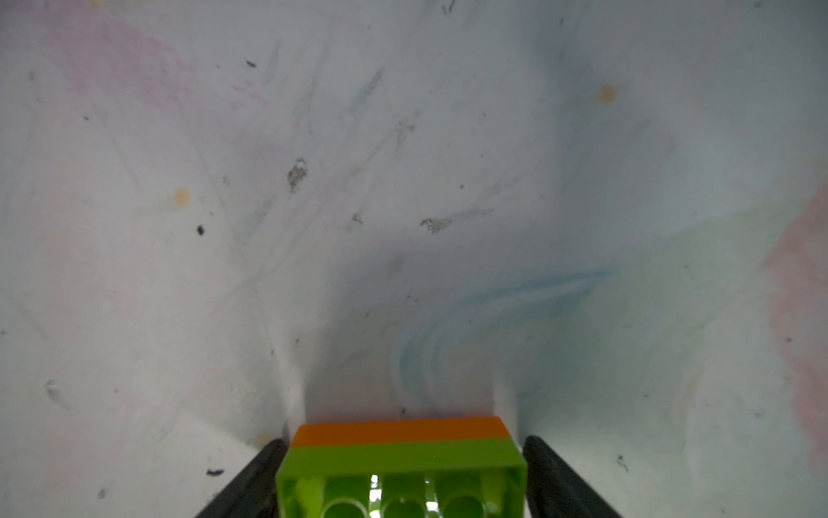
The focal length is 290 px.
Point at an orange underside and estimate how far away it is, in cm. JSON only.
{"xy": [424, 430], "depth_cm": 9.2}
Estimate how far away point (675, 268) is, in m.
0.094
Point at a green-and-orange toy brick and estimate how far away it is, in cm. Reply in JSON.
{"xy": [429, 468], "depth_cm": 7.7}
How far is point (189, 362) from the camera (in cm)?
9.4
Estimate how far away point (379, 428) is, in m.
0.095
